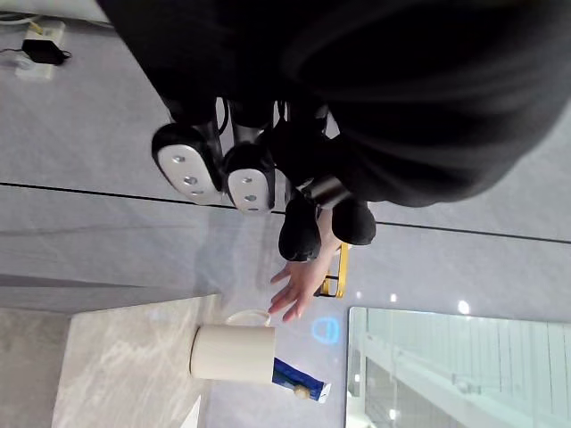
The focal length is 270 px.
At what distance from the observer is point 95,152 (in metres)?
0.597

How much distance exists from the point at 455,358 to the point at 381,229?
31.5cm

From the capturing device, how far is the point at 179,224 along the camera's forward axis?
0.591 m

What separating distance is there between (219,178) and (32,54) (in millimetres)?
826

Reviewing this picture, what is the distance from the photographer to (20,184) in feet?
1.837

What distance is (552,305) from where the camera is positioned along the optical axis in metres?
0.614

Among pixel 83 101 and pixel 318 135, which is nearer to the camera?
pixel 318 135

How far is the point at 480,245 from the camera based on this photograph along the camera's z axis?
24.94 inches

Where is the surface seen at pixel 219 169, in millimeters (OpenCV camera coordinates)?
(-31, -22, 112)

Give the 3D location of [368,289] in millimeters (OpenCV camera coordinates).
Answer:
(170, 150, 594)

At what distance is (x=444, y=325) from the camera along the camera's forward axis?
0.587 meters

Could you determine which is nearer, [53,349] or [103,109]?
[53,349]

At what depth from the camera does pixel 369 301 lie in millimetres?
587

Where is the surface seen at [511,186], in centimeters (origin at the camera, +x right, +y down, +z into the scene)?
(55.6, -9.0, 67.6)

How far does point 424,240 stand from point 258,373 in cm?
48.0

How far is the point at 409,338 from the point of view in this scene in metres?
0.575

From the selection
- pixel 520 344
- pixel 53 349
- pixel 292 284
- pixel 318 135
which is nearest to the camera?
pixel 318 135

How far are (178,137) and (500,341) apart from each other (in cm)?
76.0

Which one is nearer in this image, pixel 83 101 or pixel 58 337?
pixel 58 337

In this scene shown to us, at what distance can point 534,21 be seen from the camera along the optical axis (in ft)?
0.119

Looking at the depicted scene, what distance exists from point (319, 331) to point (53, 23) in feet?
3.178

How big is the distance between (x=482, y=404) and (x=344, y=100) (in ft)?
2.457

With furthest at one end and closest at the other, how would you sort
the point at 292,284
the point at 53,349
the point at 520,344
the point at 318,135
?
the point at 520,344, the point at 292,284, the point at 53,349, the point at 318,135
